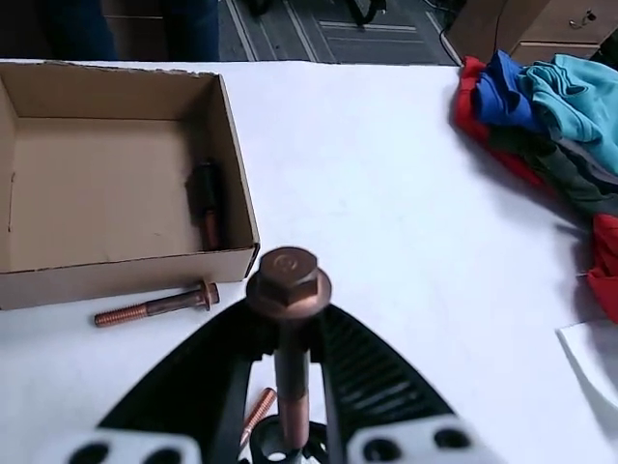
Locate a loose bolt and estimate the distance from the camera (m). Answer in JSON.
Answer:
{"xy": [155, 307], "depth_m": 0.278}

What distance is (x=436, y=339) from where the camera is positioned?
335 millimetres

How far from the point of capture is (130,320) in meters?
0.278

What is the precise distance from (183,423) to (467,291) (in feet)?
1.071

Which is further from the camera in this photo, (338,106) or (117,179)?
(338,106)

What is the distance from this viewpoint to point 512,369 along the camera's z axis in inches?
13.42

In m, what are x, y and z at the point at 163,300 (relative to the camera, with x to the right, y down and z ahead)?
(-0.095, 0.044, 0.282)

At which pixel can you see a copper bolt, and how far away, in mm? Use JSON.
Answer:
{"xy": [288, 282], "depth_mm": 109}

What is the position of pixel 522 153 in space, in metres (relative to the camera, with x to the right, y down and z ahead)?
(0.209, -0.077, 0.431)

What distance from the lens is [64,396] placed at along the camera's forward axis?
24.7cm

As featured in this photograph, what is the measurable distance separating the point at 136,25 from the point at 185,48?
14.4cm

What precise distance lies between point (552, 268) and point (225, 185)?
1.017 feet

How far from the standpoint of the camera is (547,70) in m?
0.441

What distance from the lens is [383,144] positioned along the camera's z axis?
0.431 metres

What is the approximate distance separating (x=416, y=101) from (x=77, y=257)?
0.368 m

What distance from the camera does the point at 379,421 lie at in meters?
0.082

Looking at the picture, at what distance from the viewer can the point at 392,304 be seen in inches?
13.38

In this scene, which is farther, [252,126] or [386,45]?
[386,45]

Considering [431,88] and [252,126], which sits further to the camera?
[431,88]
